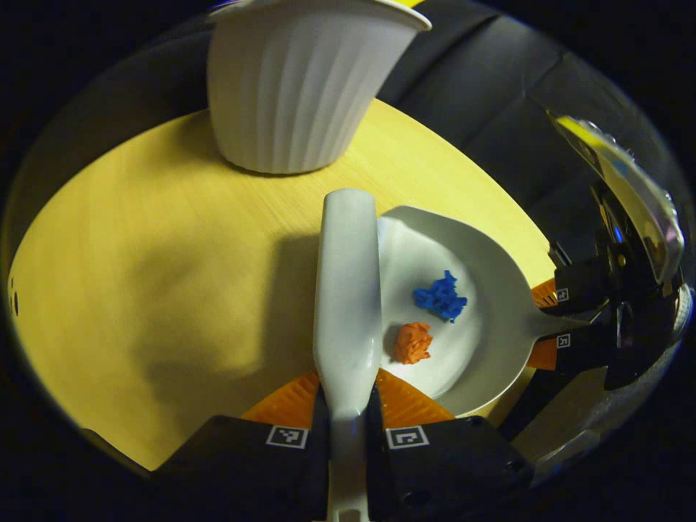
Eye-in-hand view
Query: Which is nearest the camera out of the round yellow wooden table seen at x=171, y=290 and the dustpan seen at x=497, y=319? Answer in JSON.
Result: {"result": "round yellow wooden table"}
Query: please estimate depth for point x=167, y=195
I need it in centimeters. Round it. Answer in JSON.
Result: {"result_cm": 17}
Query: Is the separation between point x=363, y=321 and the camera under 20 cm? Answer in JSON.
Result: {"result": true}
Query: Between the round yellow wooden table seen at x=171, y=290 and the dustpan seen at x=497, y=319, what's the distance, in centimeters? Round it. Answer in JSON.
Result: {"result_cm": 30}
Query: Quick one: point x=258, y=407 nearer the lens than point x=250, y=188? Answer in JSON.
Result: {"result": true}
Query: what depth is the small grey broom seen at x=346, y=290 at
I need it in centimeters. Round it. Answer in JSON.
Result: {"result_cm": 11}
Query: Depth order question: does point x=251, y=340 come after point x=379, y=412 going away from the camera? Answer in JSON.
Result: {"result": true}
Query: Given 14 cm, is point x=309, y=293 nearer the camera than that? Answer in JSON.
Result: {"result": false}
